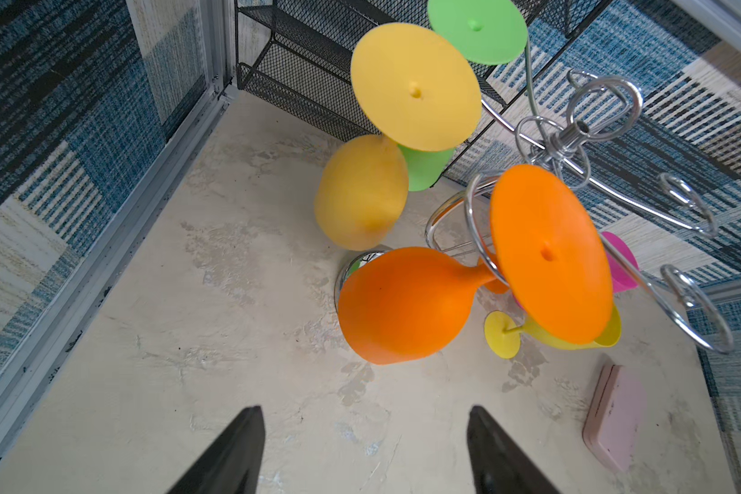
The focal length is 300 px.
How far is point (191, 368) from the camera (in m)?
0.360
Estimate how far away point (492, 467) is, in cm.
7.6
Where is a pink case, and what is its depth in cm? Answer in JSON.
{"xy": [616, 409], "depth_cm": 51.6}
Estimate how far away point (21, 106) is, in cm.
25.7
